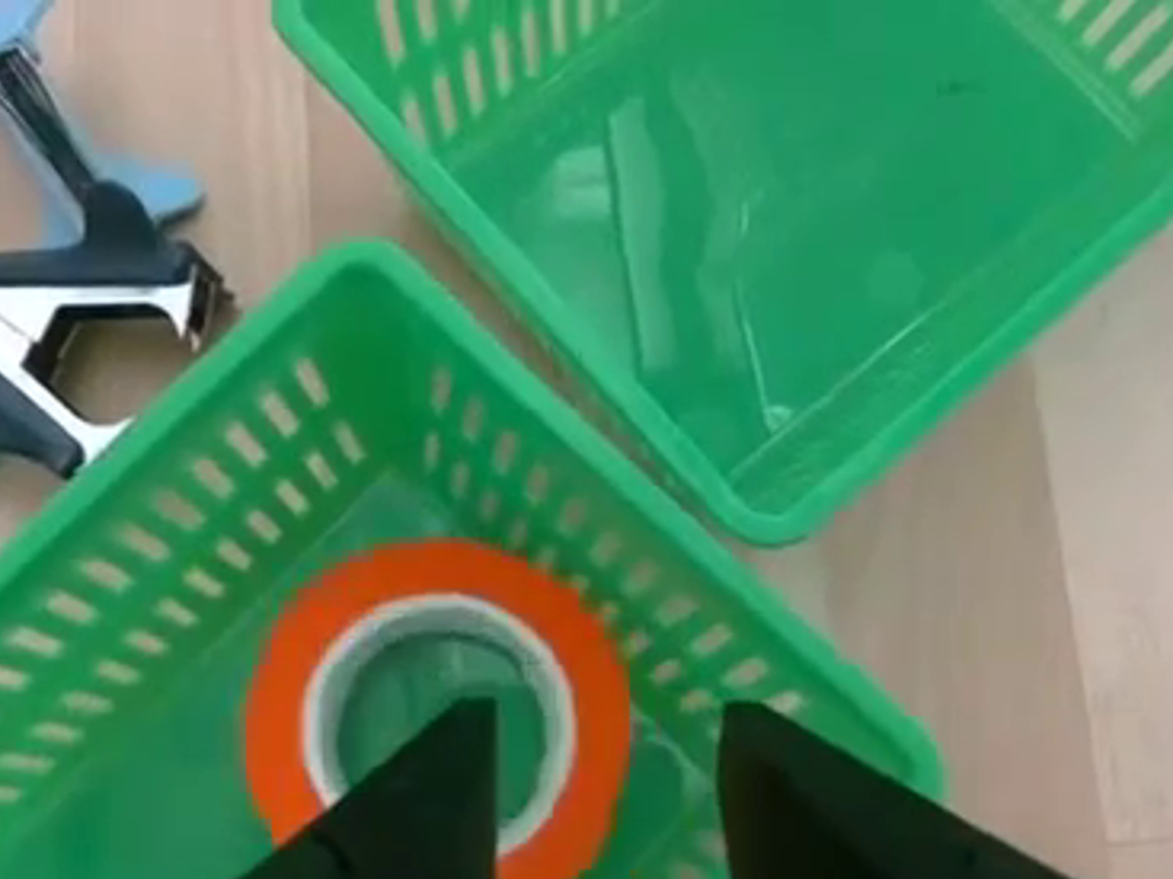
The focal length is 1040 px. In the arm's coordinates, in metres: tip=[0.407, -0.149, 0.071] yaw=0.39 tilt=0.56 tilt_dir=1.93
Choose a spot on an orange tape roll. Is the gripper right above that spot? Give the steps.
Orange tape roll: at (599, 711)
Going straight down, the gripper lands at: (584, 762)
Gap right in the picture ≈ 0.002 m
Gap up in the picture ≈ 0.009 m
Picture right, in the arm's axes = (cos(yaw), sin(yaw)) = (cos(0.39), sin(0.39)) = (0.925, 0.380)
Picture up, in the arm's axes = (-sin(yaw), cos(yaw)) = (-0.380, 0.925)
Move = gap right × picture right + gap up × picture up = 0.002 × (0.925, 0.380) + 0.009 × (-0.380, 0.925) = (-0.002, 0.009) m
New position = tip + move = (0.407, -0.149) + (-0.002, 0.009) = (0.405, -0.140) m
Length of the move = √((-0.002)² + 0.009²) = 0.009 m
Lined up (within 0.02 m)? 0.009 < 0.02, so yes
